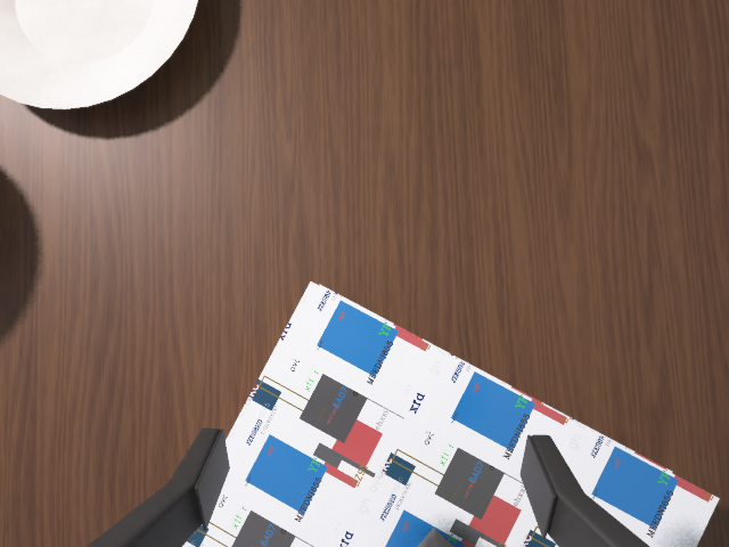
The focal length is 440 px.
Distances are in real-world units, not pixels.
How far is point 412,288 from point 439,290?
0.01m

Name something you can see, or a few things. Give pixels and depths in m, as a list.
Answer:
- book (412, 449): 0.207 m

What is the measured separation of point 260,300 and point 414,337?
9.2 centimetres

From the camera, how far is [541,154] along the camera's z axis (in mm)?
249

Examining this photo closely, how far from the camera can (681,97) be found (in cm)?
24.8

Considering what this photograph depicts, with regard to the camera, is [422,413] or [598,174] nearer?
[422,413]

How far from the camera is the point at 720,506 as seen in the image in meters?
0.23

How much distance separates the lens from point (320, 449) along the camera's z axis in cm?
20.9

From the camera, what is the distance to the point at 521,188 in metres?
0.25

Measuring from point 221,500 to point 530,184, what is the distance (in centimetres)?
22.9

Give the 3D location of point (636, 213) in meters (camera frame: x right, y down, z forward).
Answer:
(0.151, -0.033, 0.244)

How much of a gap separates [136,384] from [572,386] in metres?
0.24

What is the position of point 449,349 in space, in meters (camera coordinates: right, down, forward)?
(0.047, 0.042, 0.243)

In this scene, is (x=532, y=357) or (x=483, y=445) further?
(x=532, y=357)

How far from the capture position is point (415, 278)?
0.808 feet

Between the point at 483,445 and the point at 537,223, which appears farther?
the point at 537,223

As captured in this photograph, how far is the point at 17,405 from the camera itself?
0.25 metres

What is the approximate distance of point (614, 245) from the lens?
0.24m
